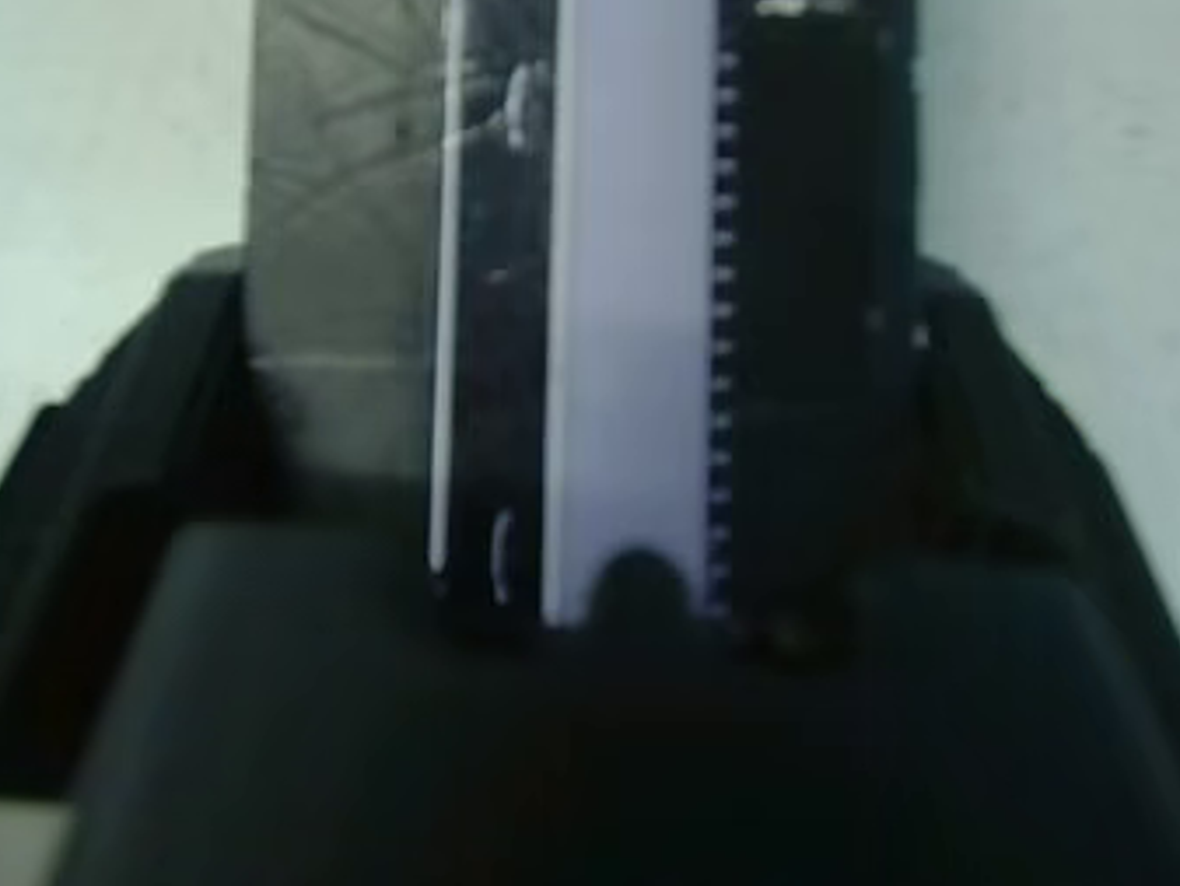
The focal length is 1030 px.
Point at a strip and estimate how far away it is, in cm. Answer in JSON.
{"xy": [642, 110], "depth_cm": 8.7}
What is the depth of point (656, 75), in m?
0.087
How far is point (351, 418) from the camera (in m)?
0.085
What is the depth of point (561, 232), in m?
0.086
